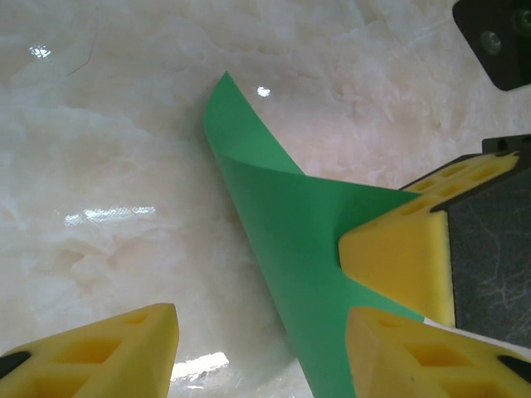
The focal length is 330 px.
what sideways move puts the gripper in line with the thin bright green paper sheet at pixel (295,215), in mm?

Right 13 millimeters.

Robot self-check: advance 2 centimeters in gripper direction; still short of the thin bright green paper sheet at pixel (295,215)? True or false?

True.

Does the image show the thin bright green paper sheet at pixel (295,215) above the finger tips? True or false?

True.

